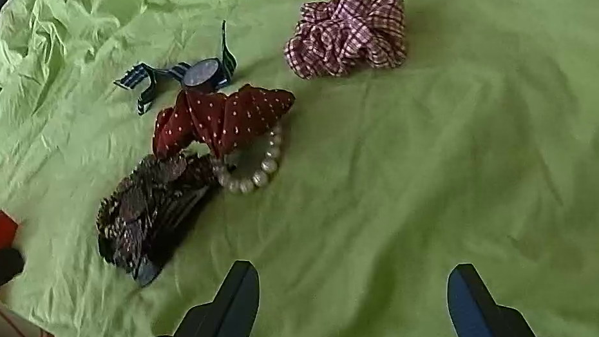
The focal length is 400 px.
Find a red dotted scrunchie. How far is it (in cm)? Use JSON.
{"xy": [220, 119], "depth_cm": 21.1}
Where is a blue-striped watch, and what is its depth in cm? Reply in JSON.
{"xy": [201, 74], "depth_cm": 32.5}
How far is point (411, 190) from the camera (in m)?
0.184
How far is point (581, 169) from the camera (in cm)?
15.6
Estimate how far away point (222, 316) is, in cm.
8.7
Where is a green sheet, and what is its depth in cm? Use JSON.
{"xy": [552, 122], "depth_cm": 17.4}
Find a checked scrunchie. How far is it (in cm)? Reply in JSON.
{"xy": [349, 32], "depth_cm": 23.0}
